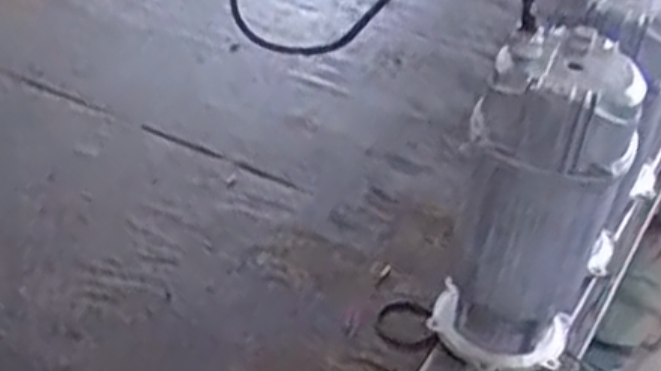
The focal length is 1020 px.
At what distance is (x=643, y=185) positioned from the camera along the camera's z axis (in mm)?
1253

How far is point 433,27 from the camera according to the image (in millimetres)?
1535

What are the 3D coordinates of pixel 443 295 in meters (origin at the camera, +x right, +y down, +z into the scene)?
(0.115, 0.112, 1.035)

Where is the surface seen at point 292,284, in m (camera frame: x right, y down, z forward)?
(-0.038, 0.099, 1.018)

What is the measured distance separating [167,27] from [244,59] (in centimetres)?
16.4

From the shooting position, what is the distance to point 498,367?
958 millimetres

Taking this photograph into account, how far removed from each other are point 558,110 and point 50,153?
66.2 centimetres

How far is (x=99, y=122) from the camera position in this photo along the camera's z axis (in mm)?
1272

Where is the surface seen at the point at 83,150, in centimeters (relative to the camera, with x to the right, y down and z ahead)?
(-29.6, -4.1, 122.3)

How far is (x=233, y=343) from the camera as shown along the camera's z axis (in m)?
0.956

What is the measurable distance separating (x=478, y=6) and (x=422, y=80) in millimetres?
237

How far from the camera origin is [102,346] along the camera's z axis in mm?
951

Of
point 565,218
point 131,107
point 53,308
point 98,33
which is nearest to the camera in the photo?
point 565,218

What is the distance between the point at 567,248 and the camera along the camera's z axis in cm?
89.0

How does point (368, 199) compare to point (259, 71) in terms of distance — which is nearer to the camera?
point (368, 199)

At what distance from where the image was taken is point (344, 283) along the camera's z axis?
1.049 metres

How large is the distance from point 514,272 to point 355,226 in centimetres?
28.3

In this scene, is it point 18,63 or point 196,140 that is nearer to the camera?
point 196,140

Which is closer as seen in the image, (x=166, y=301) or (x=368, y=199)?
(x=166, y=301)

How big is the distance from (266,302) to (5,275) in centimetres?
27.0

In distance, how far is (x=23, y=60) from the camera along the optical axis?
142.7cm

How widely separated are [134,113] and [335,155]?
0.264m

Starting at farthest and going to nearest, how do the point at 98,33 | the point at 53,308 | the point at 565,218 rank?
1. the point at 98,33
2. the point at 53,308
3. the point at 565,218
